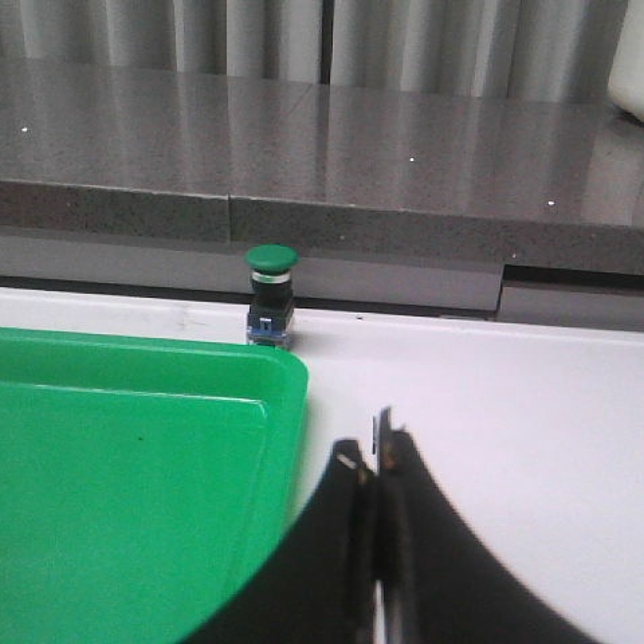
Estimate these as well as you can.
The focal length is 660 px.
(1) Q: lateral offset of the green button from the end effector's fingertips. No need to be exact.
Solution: 7 centimeters left
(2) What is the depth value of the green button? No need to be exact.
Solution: 46 centimeters
